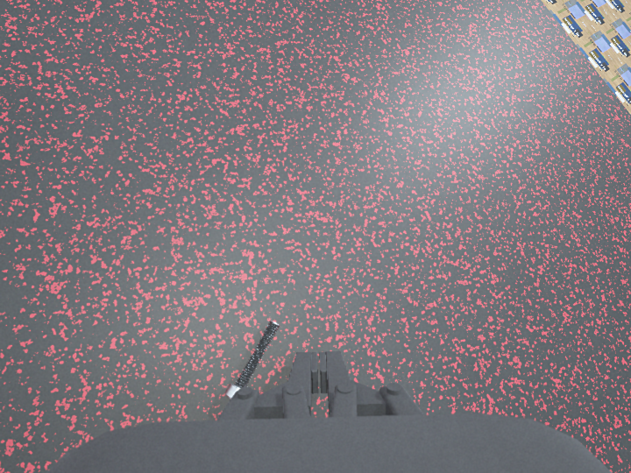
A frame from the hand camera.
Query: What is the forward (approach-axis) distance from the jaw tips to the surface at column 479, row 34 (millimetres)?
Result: 104 mm.
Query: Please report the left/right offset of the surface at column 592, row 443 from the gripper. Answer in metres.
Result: 0.13 m to the right.
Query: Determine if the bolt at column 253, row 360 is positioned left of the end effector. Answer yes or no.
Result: Yes.
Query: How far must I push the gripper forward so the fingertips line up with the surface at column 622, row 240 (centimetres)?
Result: 7 cm.
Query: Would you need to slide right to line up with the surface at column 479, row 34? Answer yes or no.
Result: Yes.
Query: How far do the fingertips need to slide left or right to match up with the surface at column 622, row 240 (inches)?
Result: 7 in to the right.
